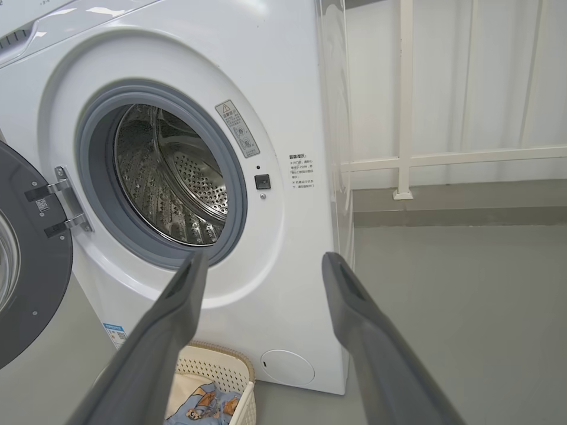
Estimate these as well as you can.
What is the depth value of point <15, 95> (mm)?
428 millimetres.

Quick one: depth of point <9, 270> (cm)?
43 centimetres.

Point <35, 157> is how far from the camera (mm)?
476 millimetres.

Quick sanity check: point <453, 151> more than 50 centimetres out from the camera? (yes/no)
Yes.

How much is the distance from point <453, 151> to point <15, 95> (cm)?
125 centimetres.

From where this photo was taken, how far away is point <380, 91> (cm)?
106 centimetres.

